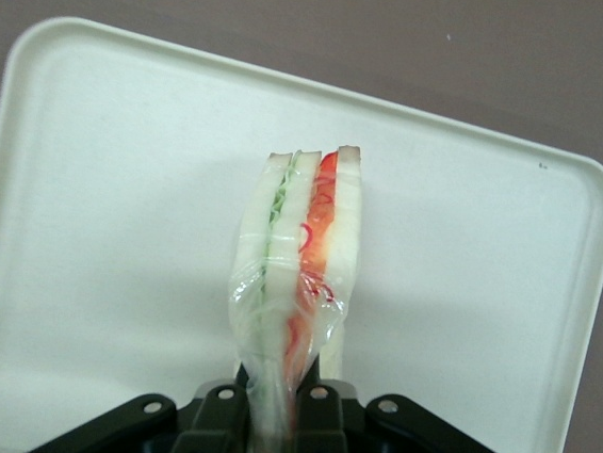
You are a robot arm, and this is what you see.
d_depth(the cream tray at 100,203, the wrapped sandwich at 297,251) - 9 centimetres.
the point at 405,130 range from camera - 26 centimetres.
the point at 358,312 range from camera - 26 centimetres.
